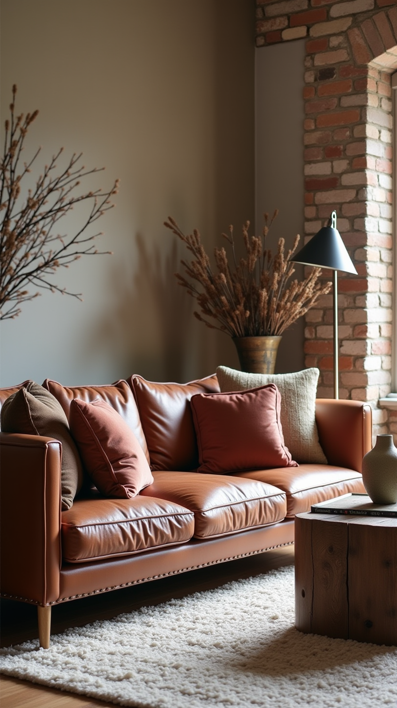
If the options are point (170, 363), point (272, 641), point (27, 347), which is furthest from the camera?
point (170, 363)

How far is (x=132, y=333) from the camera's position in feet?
15.7

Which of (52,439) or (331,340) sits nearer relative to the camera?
(52,439)

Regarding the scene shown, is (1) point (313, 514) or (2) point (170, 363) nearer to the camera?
(1) point (313, 514)

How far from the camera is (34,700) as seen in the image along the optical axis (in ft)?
8.07

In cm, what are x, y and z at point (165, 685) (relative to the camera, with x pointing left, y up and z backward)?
(10, -99, -251)

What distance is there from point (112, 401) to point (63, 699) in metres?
1.63

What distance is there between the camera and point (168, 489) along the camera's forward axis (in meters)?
3.53

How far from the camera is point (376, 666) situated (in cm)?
265

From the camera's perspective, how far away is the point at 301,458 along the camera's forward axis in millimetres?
4379

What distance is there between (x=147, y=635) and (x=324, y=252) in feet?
7.93

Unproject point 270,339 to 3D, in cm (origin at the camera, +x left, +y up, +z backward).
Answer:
(-43, 9, -500)

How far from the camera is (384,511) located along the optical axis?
3.05m

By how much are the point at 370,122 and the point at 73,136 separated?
6.51 feet

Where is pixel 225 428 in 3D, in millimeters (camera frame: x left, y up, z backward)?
(-129, -363, -4105)

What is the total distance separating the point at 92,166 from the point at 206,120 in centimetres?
122

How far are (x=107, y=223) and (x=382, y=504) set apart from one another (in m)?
2.26

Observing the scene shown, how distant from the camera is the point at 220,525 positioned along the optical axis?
3.45m

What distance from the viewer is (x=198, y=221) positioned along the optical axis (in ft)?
17.5

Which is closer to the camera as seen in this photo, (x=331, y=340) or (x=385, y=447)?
(x=385, y=447)

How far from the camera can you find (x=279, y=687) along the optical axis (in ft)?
8.23

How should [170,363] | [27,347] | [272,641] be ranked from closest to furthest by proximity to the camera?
1. [272,641]
2. [27,347]
3. [170,363]

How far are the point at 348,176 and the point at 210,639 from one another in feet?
11.0
